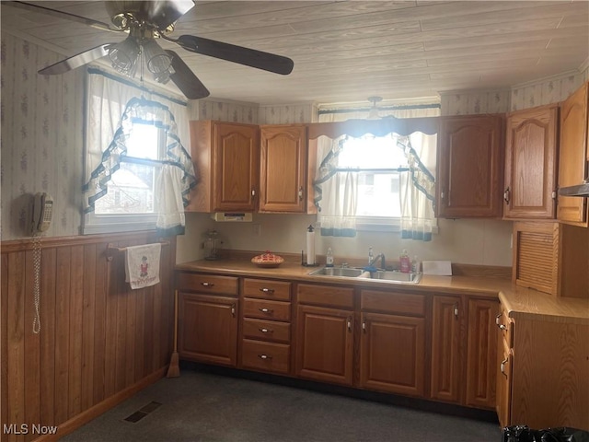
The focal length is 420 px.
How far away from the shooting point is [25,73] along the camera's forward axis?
227 cm

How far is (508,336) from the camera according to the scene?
2365 millimetres

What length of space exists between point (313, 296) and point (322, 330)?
10.2 inches

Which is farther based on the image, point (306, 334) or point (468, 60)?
point (306, 334)

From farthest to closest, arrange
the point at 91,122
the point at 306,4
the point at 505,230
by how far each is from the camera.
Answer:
1. the point at 505,230
2. the point at 91,122
3. the point at 306,4

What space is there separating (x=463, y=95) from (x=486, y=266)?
136cm

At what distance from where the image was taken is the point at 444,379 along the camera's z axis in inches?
113

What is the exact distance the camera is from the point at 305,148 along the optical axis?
11.6 feet

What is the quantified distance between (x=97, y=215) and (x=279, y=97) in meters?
1.77

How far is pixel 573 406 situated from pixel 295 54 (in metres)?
2.49

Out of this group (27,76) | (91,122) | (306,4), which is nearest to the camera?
(306,4)

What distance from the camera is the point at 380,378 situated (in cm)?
301

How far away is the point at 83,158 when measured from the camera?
268 centimetres

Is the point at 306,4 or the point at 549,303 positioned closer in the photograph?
the point at 306,4

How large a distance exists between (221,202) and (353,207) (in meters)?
1.14

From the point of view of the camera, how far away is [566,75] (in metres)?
2.79

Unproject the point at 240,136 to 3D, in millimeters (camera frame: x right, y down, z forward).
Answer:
(-466, -729, 3598)

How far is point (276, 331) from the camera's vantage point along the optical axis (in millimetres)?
3277

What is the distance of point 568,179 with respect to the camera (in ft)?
7.91

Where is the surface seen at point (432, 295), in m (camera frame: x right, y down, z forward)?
(0.95, 0.51, 2.88)

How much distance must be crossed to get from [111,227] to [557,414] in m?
2.92

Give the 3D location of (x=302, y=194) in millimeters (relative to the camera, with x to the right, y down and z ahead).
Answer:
(66, -223, 3523)

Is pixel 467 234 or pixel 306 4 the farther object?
pixel 467 234
